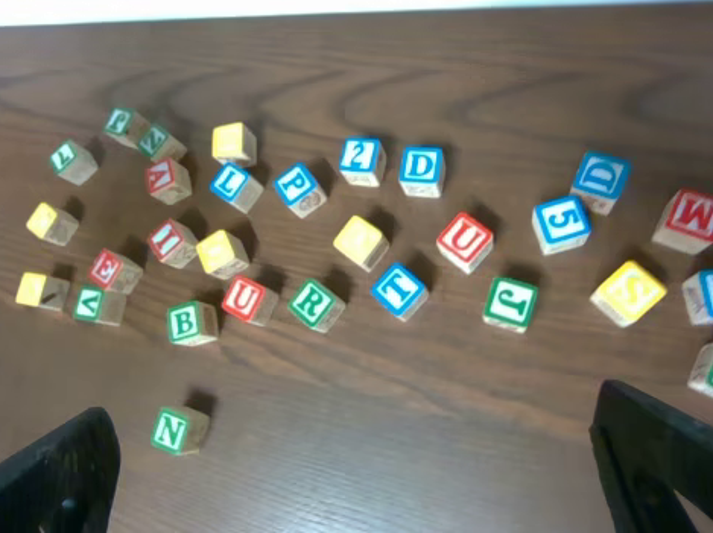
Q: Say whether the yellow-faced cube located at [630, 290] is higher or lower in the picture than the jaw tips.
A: higher
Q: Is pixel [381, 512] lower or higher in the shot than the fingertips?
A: lower
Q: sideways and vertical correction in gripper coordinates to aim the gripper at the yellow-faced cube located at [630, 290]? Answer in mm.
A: right: 187 millimeters, down: 81 millimeters
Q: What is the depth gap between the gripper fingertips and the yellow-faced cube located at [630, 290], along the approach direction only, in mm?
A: 210 millimeters
